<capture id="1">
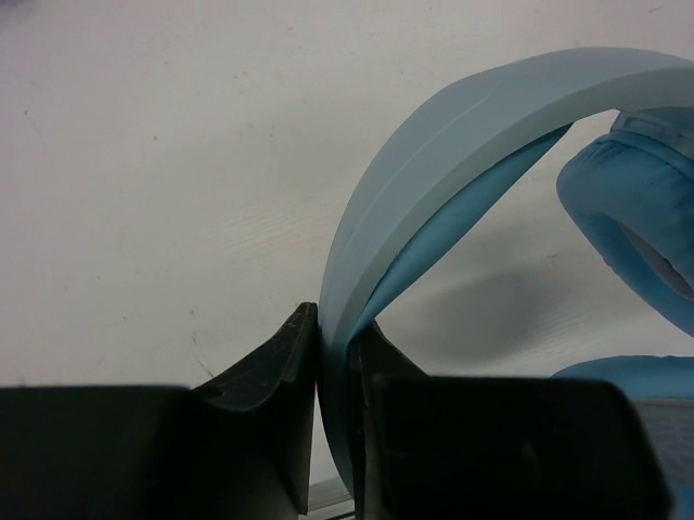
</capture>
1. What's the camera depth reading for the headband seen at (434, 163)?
104 mm
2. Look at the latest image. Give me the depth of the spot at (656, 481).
29 mm
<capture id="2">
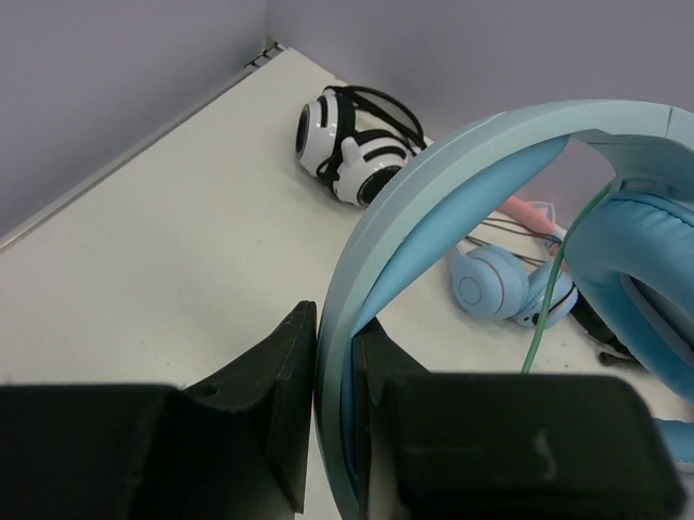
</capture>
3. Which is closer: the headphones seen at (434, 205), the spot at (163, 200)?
The headphones seen at (434, 205)
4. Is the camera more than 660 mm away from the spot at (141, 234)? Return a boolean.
False
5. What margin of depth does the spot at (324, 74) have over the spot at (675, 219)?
495 mm
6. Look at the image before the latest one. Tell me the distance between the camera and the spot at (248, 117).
355 mm
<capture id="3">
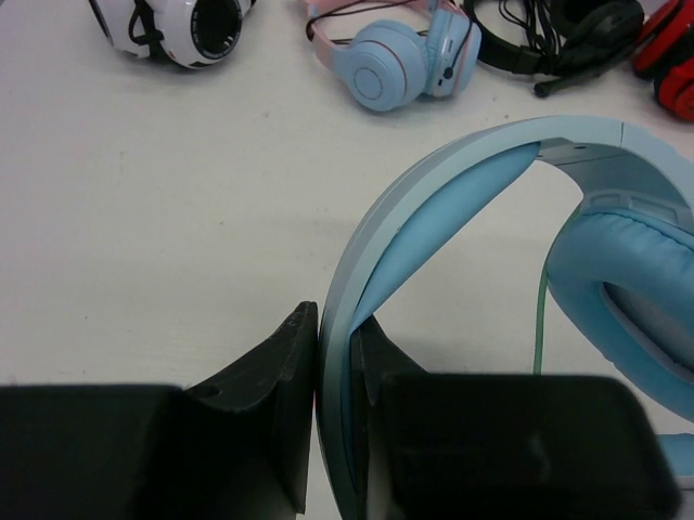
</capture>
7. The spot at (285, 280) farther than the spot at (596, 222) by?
199 mm
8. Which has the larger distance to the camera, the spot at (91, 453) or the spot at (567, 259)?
The spot at (567, 259)
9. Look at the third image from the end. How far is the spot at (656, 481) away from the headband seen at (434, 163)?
85 mm
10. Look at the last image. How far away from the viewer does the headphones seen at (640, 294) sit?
158 mm
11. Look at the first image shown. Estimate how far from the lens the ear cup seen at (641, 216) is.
150 mm
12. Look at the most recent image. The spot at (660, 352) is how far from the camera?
175 mm
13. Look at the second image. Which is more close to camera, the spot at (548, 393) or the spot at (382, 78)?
The spot at (548, 393)
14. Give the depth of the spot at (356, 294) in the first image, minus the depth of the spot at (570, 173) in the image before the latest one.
-446 mm
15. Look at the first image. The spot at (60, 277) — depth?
373 mm
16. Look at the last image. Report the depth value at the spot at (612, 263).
160 mm
